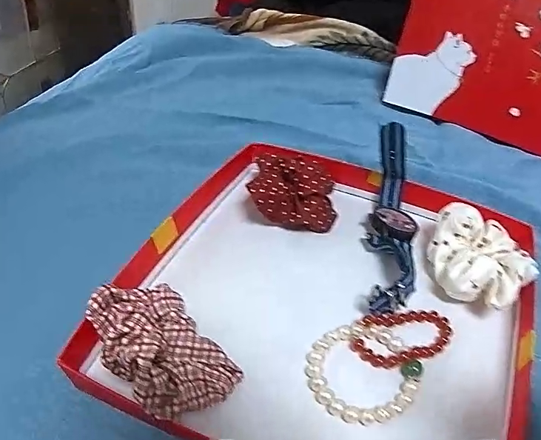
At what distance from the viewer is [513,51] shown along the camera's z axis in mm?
468

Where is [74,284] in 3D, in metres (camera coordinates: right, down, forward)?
(-0.152, 0.041, 0.325)

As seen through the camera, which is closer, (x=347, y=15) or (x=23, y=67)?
(x=347, y=15)

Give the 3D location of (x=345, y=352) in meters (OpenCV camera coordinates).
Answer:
(0.046, 0.081, 0.266)

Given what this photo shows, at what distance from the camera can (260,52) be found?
65.4 centimetres

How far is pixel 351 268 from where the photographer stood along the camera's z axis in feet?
1.06

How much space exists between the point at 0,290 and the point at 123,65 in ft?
1.49

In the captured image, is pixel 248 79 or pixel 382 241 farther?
pixel 248 79

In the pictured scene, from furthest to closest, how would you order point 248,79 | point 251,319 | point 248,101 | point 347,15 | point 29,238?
point 347,15
point 248,79
point 248,101
point 29,238
point 251,319

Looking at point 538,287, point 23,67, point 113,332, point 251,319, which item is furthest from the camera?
point 23,67

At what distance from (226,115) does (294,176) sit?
0.20 meters

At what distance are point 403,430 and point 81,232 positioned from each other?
301mm

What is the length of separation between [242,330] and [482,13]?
1.520ft

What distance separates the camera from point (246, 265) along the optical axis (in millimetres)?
328

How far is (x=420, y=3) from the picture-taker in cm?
50.5

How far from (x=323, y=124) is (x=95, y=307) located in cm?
34.9

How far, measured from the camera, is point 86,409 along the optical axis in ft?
0.80

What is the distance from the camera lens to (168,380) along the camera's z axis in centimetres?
21.9

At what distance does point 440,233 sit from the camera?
0.32 meters

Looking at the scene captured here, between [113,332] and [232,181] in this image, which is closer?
[113,332]

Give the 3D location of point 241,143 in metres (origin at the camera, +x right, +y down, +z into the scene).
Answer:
(-0.032, -0.081, 0.474)

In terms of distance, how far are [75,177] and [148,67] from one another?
28.3 centimetres

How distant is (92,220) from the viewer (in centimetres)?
38.4
